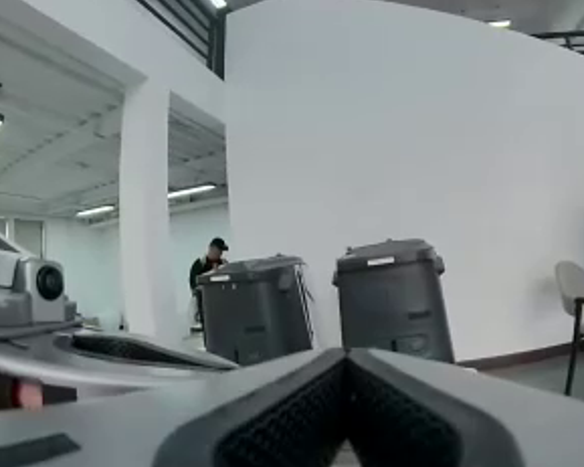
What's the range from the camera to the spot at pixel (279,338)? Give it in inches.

64.7 inches

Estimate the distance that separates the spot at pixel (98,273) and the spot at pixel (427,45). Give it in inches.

226.4 inches

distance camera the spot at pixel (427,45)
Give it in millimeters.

1959 millimeters

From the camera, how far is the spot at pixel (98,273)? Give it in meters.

5.002 meters

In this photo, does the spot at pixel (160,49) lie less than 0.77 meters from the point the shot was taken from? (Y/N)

N

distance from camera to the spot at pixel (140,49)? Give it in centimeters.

174.3 centimeters

